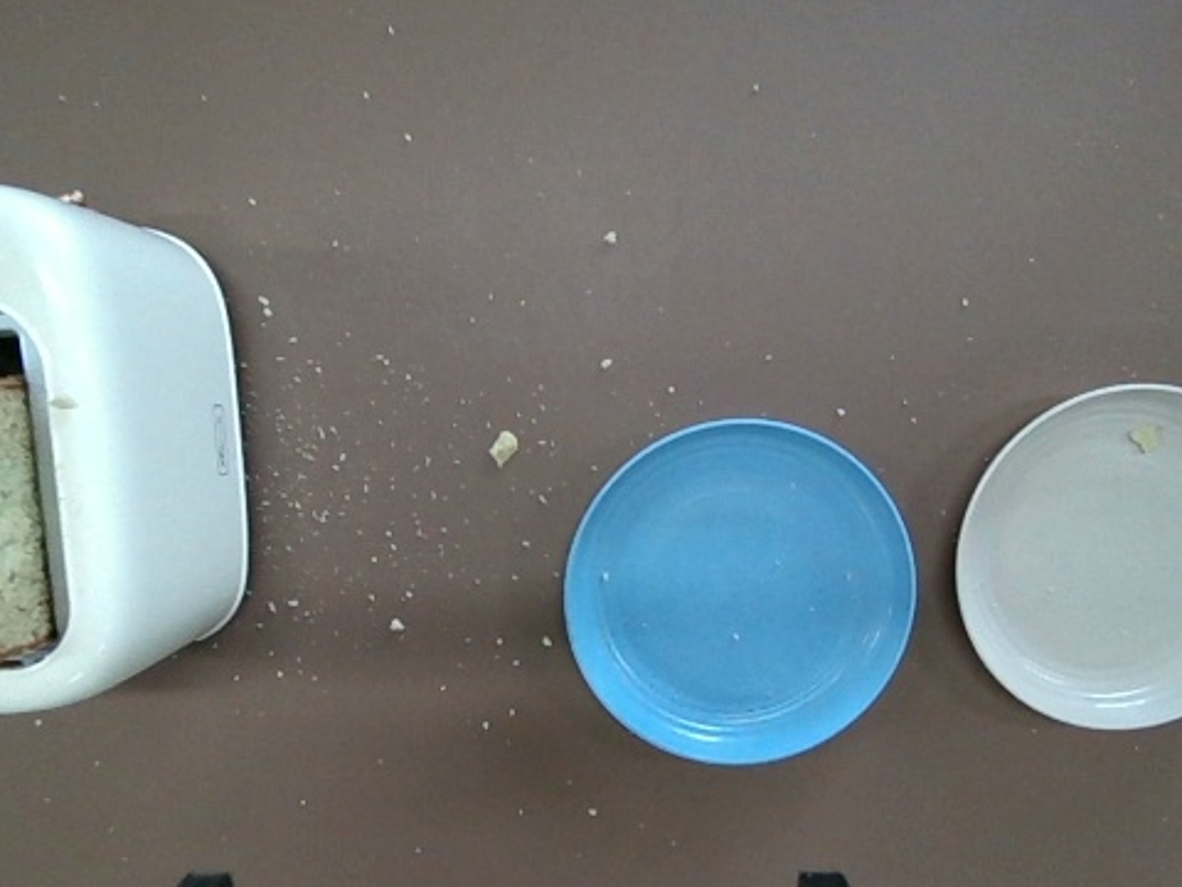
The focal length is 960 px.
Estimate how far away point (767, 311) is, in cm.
53.9
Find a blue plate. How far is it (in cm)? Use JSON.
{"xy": [744, 565], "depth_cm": 55.2}
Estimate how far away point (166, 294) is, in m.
0.452
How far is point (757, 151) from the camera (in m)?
0.527
